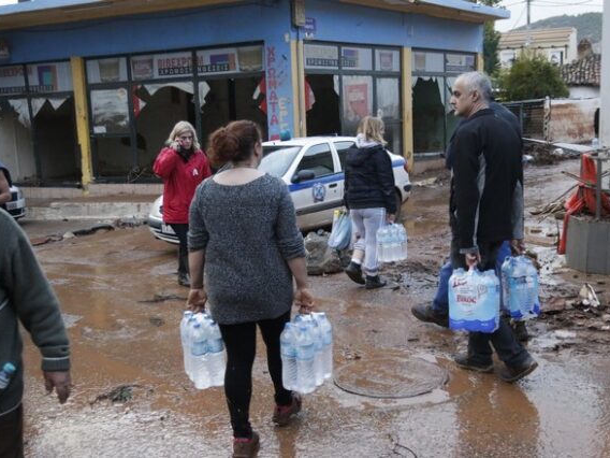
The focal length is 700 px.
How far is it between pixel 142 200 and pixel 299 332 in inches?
465

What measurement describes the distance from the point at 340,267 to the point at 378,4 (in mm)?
9538

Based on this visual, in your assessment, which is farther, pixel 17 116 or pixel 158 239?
pixel 17 116

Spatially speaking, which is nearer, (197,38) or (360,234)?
(360,234)

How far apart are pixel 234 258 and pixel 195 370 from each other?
2.27ft

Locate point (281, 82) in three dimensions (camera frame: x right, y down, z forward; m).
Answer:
(-0.46, -2.94, 14.10)

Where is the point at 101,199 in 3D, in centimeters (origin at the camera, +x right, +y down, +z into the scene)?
(-464, -67, 1602)

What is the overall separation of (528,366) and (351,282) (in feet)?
10.9

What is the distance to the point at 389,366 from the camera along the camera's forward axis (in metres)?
5.17

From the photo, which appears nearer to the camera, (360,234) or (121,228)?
(360,234)

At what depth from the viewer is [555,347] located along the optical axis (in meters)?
5.35

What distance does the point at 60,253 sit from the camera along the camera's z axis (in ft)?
34.8

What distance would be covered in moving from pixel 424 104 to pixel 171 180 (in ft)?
43.1

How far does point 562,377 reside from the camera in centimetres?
479

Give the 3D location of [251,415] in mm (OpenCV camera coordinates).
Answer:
(-333, 1168, 4406)

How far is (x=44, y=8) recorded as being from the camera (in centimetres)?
1521

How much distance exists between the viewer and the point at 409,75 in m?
17.7

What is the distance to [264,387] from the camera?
4836mm

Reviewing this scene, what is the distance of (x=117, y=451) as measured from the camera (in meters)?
4.03

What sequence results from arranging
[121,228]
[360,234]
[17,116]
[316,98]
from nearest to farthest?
[360,234] < [121,228] < [316,98] < [17,116]

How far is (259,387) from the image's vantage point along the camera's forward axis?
15.9ft

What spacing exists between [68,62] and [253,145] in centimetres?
1420

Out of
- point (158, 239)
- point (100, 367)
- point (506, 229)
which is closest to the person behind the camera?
point (506, 229)
